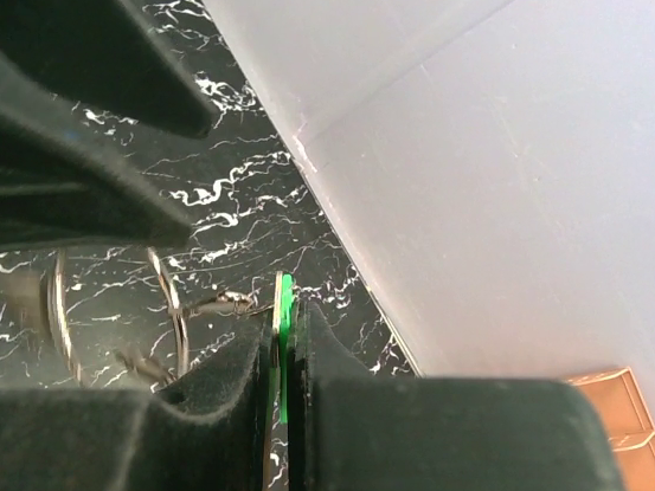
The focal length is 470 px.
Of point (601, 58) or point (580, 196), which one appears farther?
point (580, 196)

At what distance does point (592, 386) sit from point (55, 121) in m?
0.708

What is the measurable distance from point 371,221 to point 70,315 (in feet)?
1.496

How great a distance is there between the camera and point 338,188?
2.465ft

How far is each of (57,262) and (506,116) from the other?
1.776ft

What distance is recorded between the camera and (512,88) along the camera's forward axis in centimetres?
58.8

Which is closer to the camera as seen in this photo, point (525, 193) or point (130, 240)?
point (130, 240)

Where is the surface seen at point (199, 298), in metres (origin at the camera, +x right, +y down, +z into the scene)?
(-0.145, 0.060, 0.522)

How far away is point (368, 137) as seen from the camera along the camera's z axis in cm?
70.0

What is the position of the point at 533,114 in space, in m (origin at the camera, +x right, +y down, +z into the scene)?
(0.255, -0.162, 0.585)

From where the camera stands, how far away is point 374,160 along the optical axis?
70.6 cm

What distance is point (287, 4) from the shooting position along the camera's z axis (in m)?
0.697

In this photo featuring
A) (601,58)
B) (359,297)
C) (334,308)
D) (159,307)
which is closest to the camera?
(159,307)

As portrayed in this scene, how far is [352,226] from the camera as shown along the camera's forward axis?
75.8 centimetres

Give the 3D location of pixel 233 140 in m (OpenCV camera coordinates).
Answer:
(-0.133, -0.150, 0.662)

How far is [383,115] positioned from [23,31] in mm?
579

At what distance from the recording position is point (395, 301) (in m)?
0.761

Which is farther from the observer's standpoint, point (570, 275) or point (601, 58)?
point (570, 275)

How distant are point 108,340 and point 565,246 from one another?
21.89 inches

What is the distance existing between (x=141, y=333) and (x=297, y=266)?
0.251 metres

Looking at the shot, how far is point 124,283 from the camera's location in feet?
1.532

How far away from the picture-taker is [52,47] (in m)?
0.145

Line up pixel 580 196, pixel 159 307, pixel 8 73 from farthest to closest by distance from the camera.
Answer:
pixel 580 196 → pixel 159 307 → pixel 8 73
